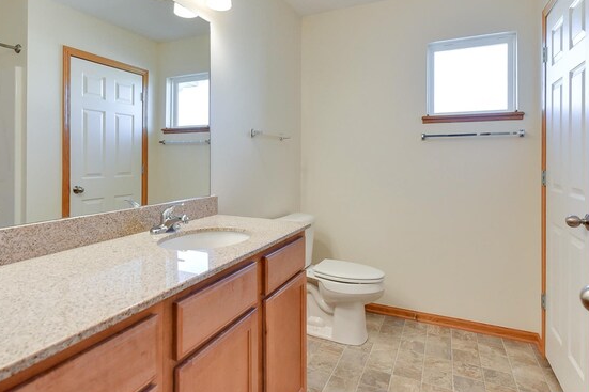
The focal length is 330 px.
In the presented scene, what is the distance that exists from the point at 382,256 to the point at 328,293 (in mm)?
689

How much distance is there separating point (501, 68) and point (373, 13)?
1.00m

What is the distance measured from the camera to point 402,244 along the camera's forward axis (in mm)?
2552

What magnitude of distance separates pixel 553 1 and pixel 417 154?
1105 millimetres

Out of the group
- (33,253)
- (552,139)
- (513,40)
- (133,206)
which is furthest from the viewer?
(513,40)

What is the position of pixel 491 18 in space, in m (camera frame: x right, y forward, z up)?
(1.32, 2.22, 1.19)

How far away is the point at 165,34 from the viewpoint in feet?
4.97

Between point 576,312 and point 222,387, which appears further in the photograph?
point 576,312

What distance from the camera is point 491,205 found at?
7.55ft

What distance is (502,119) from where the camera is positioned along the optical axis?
221 cm

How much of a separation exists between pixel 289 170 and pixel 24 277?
1.96m

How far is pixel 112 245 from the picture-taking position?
113 cm

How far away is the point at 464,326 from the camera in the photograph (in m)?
2.39

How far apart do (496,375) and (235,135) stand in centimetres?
199

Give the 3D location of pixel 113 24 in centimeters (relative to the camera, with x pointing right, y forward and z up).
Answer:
(-73, 129, 69)

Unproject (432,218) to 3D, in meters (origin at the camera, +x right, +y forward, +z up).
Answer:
(1.00, 2.46, -0.16)

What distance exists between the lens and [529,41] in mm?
2138

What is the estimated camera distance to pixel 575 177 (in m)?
1.50

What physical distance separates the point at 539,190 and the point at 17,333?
8.54 ft

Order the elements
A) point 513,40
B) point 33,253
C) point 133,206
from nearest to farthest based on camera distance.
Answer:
point 33,253
point 133,206
point 513,40

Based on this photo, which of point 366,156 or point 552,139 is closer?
point 552,139

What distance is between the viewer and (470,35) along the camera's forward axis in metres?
2.28

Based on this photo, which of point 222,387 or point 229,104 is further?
point 229,104
